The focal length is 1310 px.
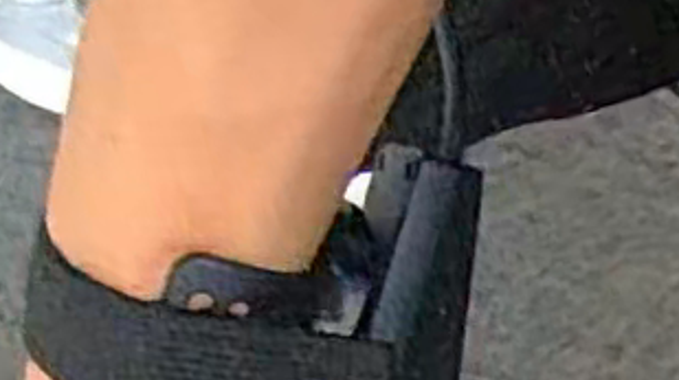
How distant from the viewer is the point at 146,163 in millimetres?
220

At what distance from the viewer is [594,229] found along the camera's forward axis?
0.61 meters

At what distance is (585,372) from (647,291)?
5.9cm

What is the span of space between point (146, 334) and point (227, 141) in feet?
0.12

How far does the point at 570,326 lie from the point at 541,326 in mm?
13

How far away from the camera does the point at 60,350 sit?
0.786 ft

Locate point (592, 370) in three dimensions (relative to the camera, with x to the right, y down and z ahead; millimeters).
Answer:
(106, 76, 543)

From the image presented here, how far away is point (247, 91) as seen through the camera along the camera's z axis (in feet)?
0.70

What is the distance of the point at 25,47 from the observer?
0.66 meters

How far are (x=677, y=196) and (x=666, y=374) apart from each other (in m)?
0.12

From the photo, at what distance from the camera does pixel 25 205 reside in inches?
24.62

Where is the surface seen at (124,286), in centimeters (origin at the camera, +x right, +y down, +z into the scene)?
(-3.8, 1.7, 23.2)

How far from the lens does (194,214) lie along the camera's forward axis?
8.90 inches

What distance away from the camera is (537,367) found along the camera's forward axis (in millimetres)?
544

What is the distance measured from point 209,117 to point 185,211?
0.02m

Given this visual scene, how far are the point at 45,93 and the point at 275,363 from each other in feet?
1.50

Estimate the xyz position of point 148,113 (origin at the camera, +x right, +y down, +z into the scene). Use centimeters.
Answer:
(-3.1, -1.2, 21.5)

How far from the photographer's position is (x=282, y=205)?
22.8cm
